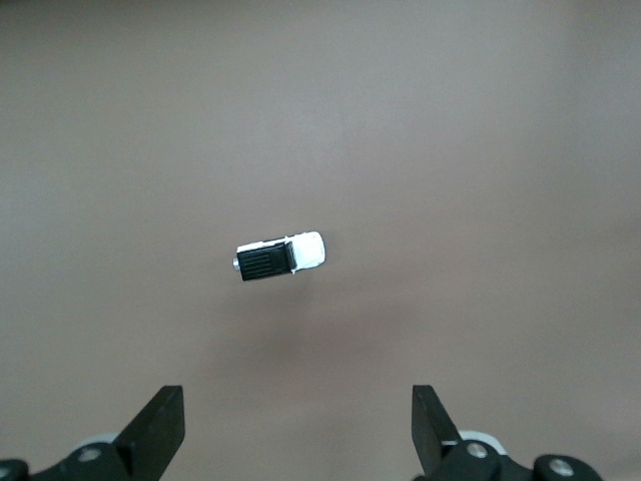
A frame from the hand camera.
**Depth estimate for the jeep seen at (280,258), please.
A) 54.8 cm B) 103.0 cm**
A

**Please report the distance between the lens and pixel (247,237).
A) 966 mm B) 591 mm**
B

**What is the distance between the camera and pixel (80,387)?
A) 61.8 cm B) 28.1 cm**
A

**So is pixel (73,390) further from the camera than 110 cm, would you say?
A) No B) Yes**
A

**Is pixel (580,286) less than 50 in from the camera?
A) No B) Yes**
B

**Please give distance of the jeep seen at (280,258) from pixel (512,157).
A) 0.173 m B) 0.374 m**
B

